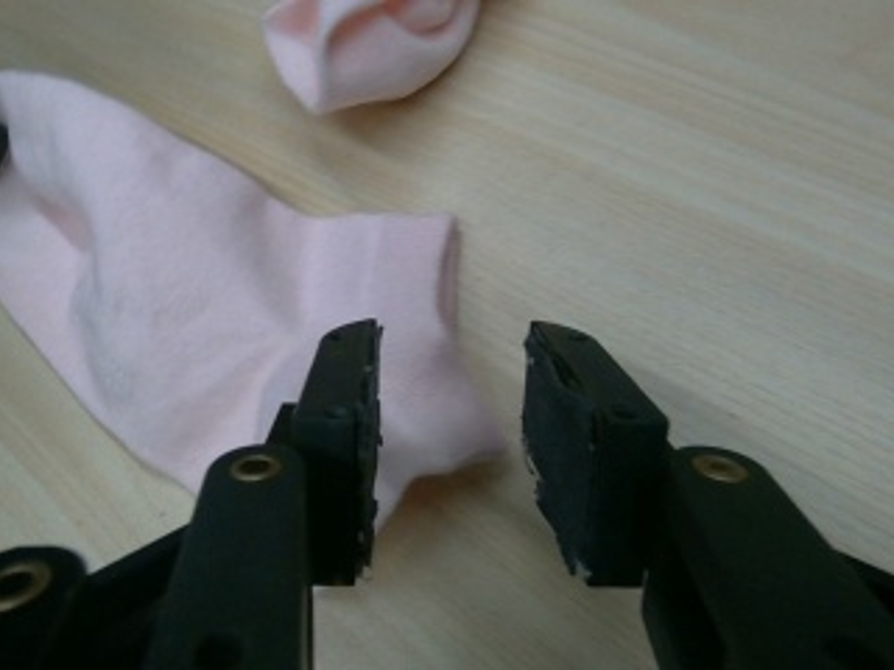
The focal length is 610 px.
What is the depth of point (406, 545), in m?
0.129
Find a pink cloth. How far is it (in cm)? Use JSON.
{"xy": [174, 286], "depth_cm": 14.7}
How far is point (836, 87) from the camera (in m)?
0.142
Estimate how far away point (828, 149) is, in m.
0.137
